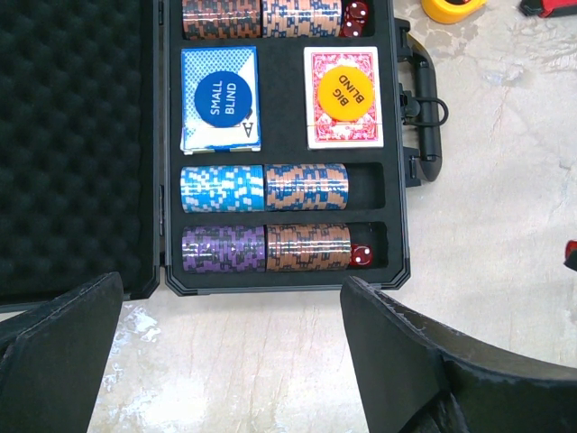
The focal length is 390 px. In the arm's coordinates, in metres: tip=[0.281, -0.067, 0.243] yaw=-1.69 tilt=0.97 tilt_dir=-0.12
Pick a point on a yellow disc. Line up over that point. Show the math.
Yellow disc: at (344, 89)
Where the gripper would land: (237, 275)
Gap right in the image ≈ 0.090 m
Gap up in the image ≈ 0.159 m
Image right, in the arm's axes = (cos(yaw), sin(yaw)) = (cos(-1.69), sin(-1.69)) = (-0.119, -0.993)
Image up, in the arm's axes = (-sin(yaw), cos(yaw)) = (0.993, -0.119)
Move = gap right · image right + gap up · image up = 0.090 · (-0.119, -0.993) + 0.159 · (0.993, -0.119) = (0.147, -0.108) m
Target = tip + move = (0.281, -0.067) + (0.147, -0.108) = (0.428, -0.175) m
Distance to move = √(0.147² + (-0.108)²) = 0.182 m
Already lined up (within 0.02 m)? 0.182 ≥ 0.02, so no
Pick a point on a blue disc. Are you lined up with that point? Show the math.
Blue disc: at (222, 92)
Where the gripper would land: (237, 275)
Gap right in the image ≈ -0.015 m
Gap up in the image ≈ 0.152 m
Image right, in the arm's axes = (cos(yaw), sin(yaw)) = (cos(-1.69), sin(-1.69)) = (-0.119, -0.993)
Image up, in the arm's axes = (-sin(yaw), cos(yaw)) = (0.993, -0.119)
Move = gap right · image right + gap up · image up = -0.015 · (-0.119, -0.993) + 0.152 · (0.993, -0.119) = (0.153, -0.003) m
Target = tip + move = (0.281, -0.067) + (0.153, -0.003) = (0.434, -0.070) m
Distance to move = √(0.153² + (-0.003)²) = 0.153 m
Lined up (within 0.02 m)? 0.153 ≥ 0.02, so no
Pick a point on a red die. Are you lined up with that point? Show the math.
Red die: at (361, 250)
Where the gripper would land: (237, 275)
Gap right in the image ≈ 0.106 m
Gap up in the image ≈ 0.022 m
Image right, in the arm's axes = (cos(yaw), sin(yaw)) = (cos(-1.69), sin(-1.69)) = (-0.119, -0.993)
Image up, in the arm's axes = (-sin(yaw), cos(yaw)) = (0.993, -0.119)
Move = gap right · image right + gap up · image up = 0.106 · (-0.119, -0.993) + 0.022 · (0.993, -0.119) = (0.009, -0.108) m
Target = tip + move = (0.281, -0.067) + (0.009, -0.108) = (0.290, -0.175) m
Distance to move = √(0.009² + (-0.108)²) = 0.108 m
Lined up (within 0.02 m)? 0.108 ≥ 0.02, so no
